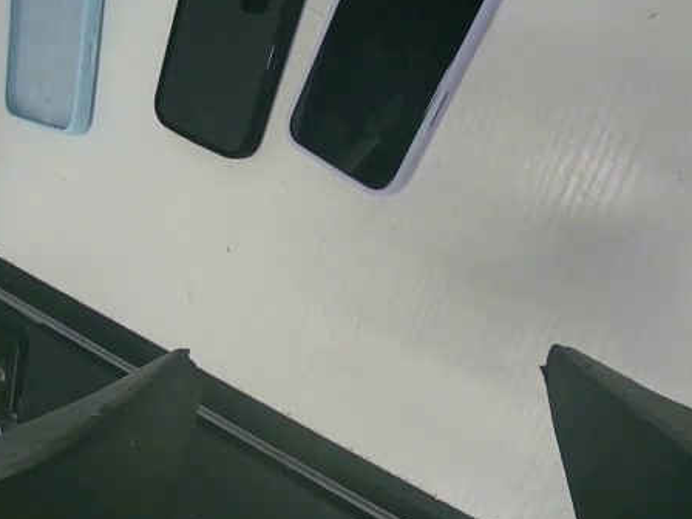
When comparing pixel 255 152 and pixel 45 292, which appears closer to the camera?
pixel 255 152

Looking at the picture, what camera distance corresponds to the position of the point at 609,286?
0.885 feet

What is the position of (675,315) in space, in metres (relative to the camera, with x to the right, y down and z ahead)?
(0.146, 0.025, 0.258)

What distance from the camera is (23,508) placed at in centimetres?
7.6

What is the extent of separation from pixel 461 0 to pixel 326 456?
0.256m

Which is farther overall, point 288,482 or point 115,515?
point 288,482

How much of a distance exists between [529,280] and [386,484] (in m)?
0.145

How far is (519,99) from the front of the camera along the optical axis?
0.279m

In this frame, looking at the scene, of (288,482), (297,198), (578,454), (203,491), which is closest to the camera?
(578,454)

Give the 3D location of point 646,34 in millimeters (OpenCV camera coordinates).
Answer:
(128, -95, 252)

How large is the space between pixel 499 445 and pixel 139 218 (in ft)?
0.868

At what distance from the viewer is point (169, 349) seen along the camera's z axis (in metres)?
0.403

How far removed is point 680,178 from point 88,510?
253 millimetres

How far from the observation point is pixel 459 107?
293 millimetres

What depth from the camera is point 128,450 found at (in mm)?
108

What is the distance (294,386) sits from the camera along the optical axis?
359 millimetres

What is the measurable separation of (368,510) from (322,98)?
0.233 metres

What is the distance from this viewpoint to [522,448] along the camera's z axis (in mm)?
298

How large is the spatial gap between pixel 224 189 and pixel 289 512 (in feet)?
0.662

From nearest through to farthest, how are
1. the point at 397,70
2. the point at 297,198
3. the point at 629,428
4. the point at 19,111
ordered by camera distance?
the point at 629,428
the point at 397,70
the point at 297,198
the point at 19,111

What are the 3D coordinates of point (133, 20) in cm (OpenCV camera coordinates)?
(-13.0, -14.6, 38.3)

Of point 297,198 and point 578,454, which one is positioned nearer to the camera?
point 578,454

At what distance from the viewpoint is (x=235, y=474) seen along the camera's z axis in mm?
385
